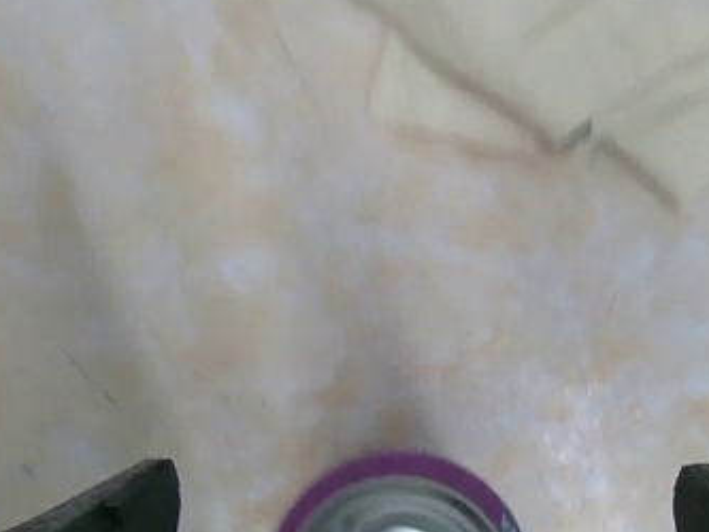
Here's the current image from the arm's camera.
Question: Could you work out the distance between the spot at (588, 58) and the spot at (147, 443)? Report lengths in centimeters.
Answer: roughly 20.6 centimeters

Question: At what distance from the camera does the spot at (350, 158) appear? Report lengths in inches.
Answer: roughly 12.7 inches

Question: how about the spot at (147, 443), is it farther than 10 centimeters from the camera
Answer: yes

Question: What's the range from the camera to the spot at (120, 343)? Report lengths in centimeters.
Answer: roughly 31.3 centimeters

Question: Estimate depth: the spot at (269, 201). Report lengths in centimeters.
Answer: roughly 32.0 centimeters

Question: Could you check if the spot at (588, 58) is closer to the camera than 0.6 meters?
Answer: yes

